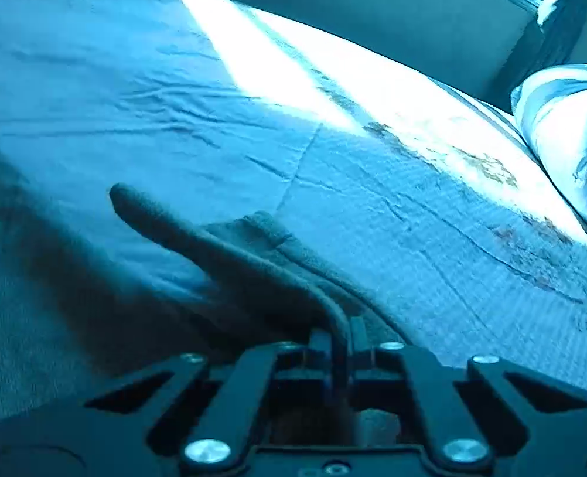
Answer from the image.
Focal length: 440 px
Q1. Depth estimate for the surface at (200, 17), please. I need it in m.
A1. 0.787

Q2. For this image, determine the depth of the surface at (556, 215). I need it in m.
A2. 0.578

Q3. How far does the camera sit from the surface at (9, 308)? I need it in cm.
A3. 18.2

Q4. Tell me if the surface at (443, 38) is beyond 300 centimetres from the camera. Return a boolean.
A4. false

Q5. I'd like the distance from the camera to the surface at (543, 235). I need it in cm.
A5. 49.2

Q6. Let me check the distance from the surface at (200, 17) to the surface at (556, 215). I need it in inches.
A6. 29.5

